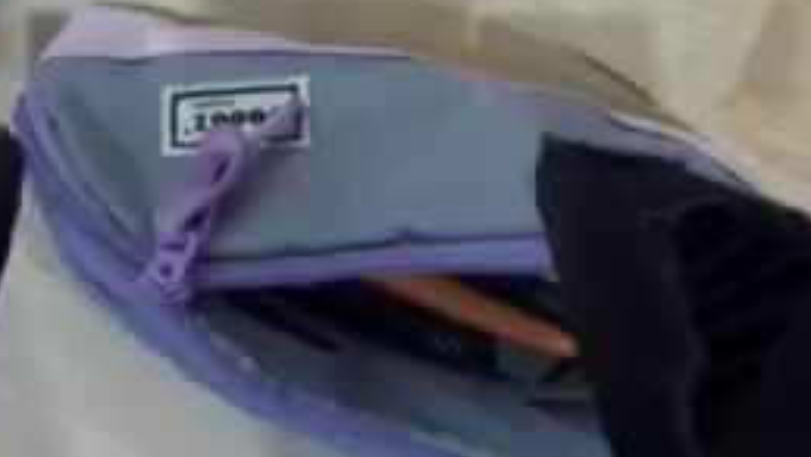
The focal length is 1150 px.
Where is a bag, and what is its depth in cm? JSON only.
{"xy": [283, 189], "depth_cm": 28.4}
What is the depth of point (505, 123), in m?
0.298
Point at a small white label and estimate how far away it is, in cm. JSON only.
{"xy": [208, 104], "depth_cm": 30.3}
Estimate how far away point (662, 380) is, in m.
0.131
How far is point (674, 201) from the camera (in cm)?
15.6
